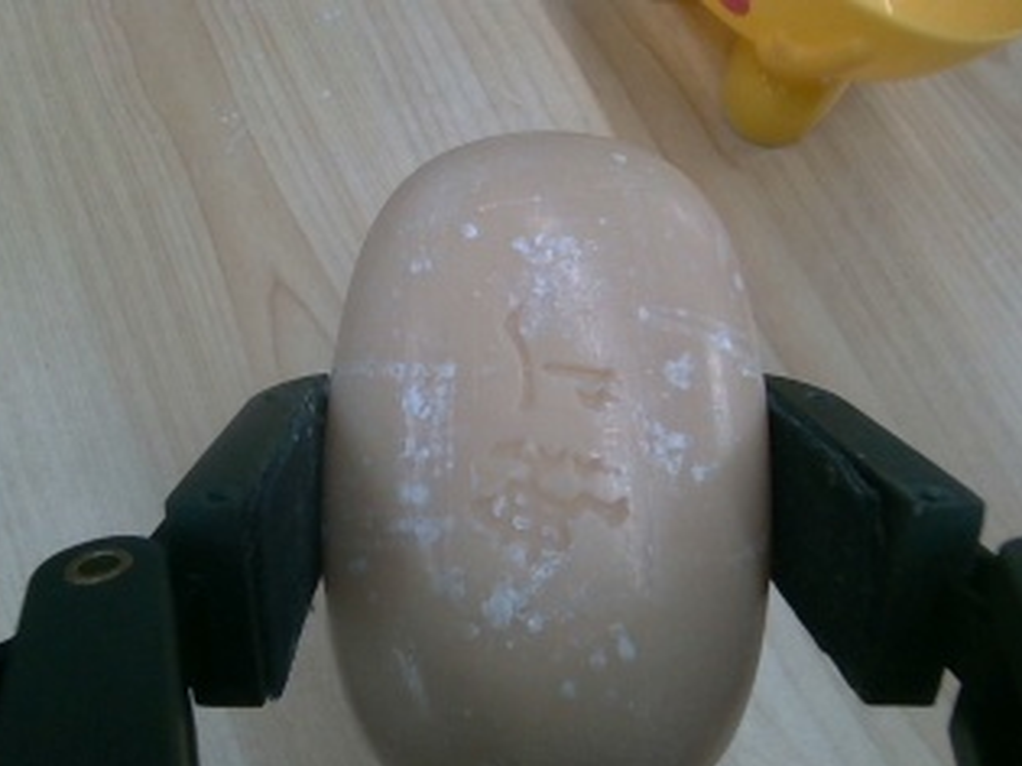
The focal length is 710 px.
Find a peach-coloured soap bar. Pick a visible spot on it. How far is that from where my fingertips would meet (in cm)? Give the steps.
Where the fingertips would meet: at (538, 430), depth ≈ 11.2 cm
Peach-coloured soap bar: at (546, 478), depth ≈ 6.8 cm
Forward = object depth - fingertip depth = 6.8 - 11.2 = -4.4 cm
Right of the fingertips ≈ -0.3 cm
Down from the fingertips ≈ 0.2 cm
Straight-line distance = √(forward² + right² + down²) = √((-4.4)² + (-0.3)² + 0.2²) = 4.4 cm
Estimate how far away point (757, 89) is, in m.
0.184
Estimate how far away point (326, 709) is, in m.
0.158
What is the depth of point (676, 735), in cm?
6.8
